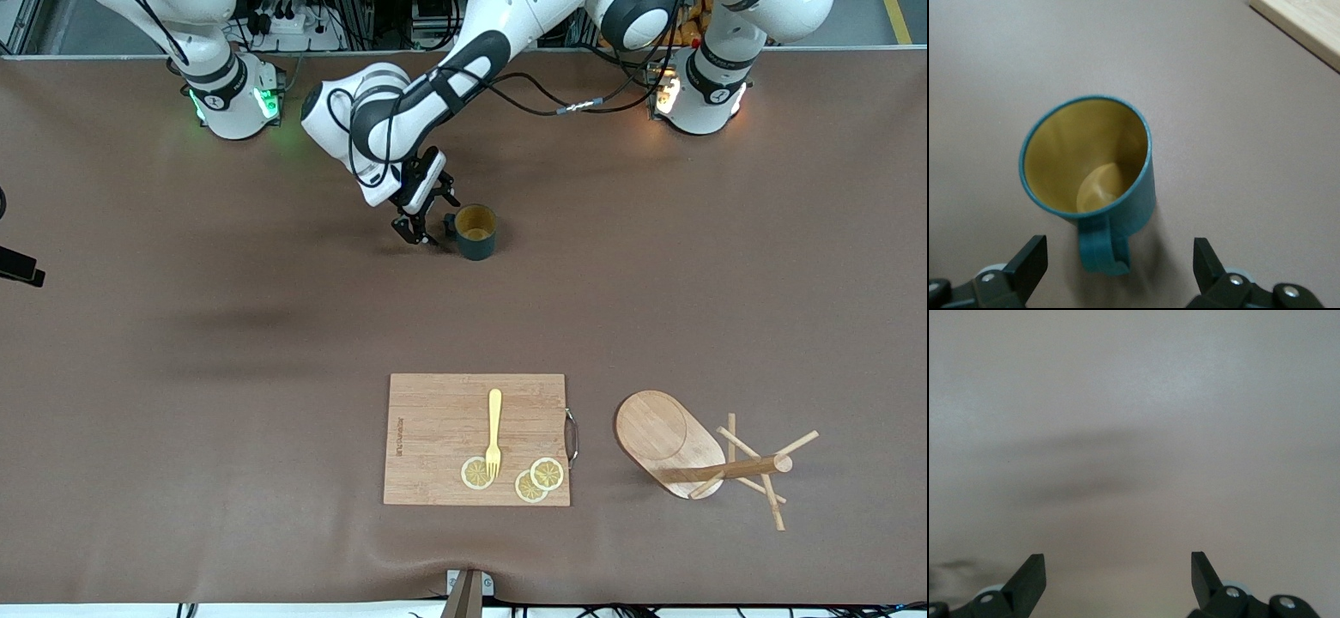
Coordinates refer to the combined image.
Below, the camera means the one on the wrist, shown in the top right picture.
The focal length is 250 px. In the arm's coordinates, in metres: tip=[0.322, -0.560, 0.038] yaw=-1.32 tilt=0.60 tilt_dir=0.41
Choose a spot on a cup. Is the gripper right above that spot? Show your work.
Cup: pixel (1089, 167)
Spot straight below the gripper: (1121, 250)
Error right in the picture: about -0.036 m
Error up in the picture: about 0.080 m
Picture right, in the arm's axes = (cos(yaw), sin(yaw)) = (cos(-1.32), sin(-1.32)) = (0.248, -0.969)
Picture up, in the arm's axes = (-sin(yaw), cos(yaw)) = (0.969, 0.248)
Move = error right * picture right + error up * picture up = -0.036 * (0.248, -0.969) + 0.080 * (0.969, 0.248) = (0.069, 0.055) m
Goal = tip + move = (0.322, -0.560) + (0.069, 0.055) = (0.391, -0.505) m
Length of the move = sqrt(0.069^2 + 0.055^2) = 0.088 m
Lined up (within 0.02 m)? 0.088 >= 0.02, so no
